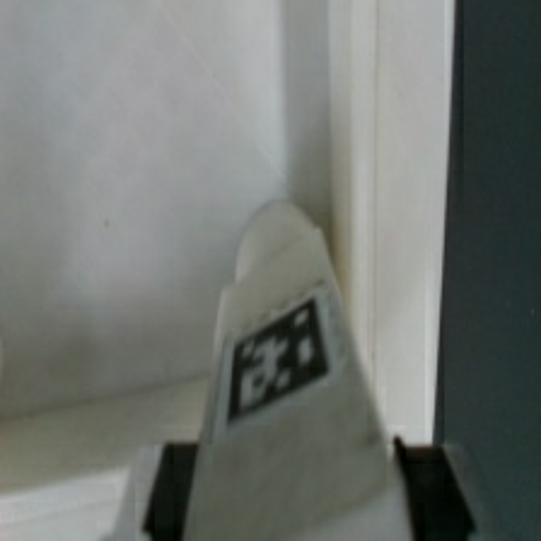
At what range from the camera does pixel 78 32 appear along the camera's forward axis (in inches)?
4.55

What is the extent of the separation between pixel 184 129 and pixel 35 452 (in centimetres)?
7.9

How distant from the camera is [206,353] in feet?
0.47

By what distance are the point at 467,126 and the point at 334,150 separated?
1.99 inches

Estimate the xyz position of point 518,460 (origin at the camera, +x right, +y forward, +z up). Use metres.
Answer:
(0.110, 0.172, -0.049)

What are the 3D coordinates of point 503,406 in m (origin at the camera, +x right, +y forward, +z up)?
(0.099, 0.165, -0.034)

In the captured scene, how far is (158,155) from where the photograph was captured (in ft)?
0.41

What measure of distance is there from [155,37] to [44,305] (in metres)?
0.07

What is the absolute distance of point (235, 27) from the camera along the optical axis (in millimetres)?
120

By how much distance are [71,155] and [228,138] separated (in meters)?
0.05

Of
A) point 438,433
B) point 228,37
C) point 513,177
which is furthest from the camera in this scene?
point 438,433

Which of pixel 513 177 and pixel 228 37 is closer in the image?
pixel 228 37

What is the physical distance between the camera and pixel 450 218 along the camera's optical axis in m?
0.14

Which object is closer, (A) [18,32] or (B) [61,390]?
(A) [18,32]

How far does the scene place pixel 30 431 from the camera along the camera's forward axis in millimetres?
135

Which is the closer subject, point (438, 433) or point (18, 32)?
point (18, 32)

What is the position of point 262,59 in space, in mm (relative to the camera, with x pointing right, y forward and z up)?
(-4, 123, 37)

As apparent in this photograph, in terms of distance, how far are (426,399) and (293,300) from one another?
0.06 metres

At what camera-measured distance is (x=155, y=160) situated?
0.13 meters

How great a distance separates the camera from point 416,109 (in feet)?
0.34

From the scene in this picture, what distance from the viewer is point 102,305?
0.13 m

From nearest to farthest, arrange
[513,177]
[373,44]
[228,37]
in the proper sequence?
[373,44] < [228,37] < [513,177]

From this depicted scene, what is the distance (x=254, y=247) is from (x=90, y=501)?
0.224 feet
